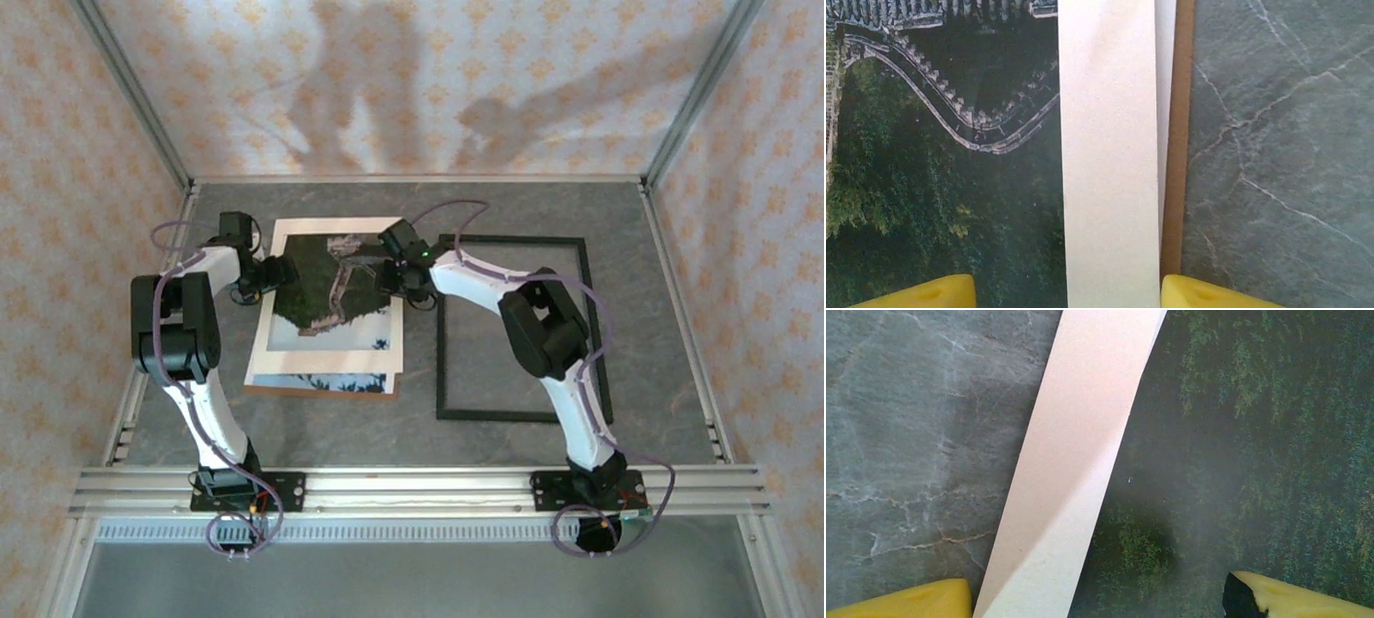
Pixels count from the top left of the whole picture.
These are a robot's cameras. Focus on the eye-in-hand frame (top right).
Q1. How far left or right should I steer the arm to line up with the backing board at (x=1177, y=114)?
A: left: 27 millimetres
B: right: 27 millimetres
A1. B

